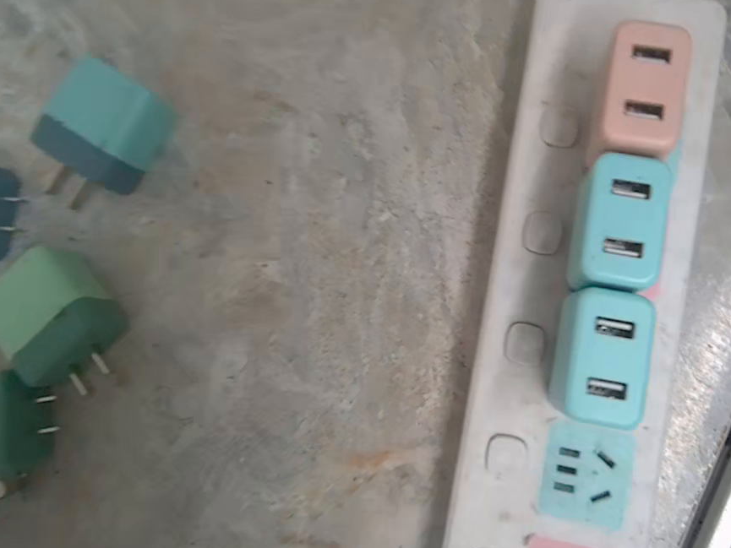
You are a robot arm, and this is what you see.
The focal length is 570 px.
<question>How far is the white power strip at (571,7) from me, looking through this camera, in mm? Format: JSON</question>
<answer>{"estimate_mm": 223}</answer>
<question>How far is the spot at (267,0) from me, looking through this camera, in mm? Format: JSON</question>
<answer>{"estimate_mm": 292}</answer>
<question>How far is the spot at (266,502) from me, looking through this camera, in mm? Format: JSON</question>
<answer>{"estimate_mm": 270}</answer>
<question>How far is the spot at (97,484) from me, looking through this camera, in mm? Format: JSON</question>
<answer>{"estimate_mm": 291}</answer>
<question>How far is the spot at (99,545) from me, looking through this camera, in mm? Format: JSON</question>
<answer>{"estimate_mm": 289}</answer>
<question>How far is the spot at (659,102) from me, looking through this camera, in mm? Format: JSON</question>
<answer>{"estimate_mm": 169}</answer>
